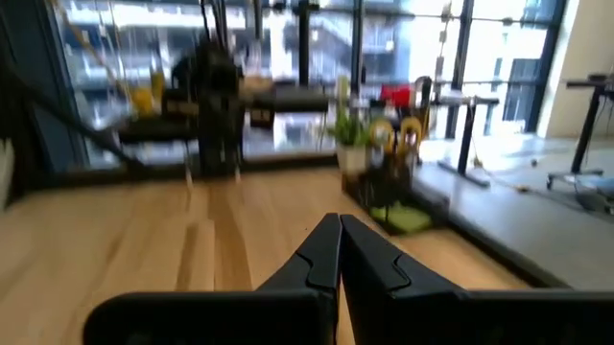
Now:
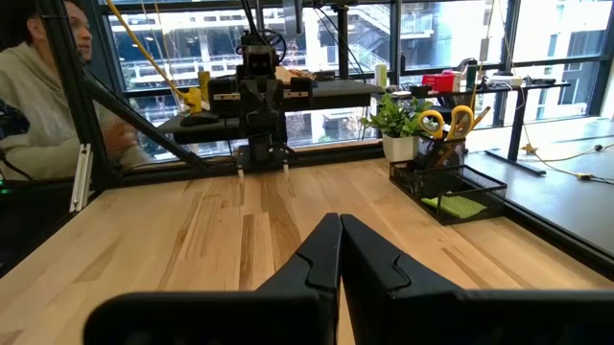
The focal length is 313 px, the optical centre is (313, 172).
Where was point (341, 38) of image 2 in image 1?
[302, 47]
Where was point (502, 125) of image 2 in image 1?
[453, 137]
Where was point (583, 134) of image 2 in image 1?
[522, 150]
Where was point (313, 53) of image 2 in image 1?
[276, 60]
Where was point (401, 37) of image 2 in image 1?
[363, 49]
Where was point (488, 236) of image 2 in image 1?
[431, 247]
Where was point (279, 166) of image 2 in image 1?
[231, 172]
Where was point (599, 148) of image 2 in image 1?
[534, 162]
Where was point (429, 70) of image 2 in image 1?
[388, 82]
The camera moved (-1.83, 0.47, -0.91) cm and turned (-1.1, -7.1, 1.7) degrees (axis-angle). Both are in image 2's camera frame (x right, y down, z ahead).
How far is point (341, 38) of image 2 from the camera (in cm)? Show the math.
Same point in image 1: (302, 47)
Lens distortion: small
Corrected for the turn = (302, 47) rotated by (1.1, 7.1, -1.7) degrees = (337, 39)
Parallax in x = 337 - 341 = -4 px, too small to triangulate
Depth ≈ 145.7 cm
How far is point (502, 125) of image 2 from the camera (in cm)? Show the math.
Same point in image 1: (453, 137)
Lens distortion: small
Corrected for the turn = (453, 137) rotated by (1.1, 7.1, -1.7) degrees = (502, 123)
Parallax in y = 123 - 125 = -2 px, too small to triangulate
Depth ≈ 368.4 cm
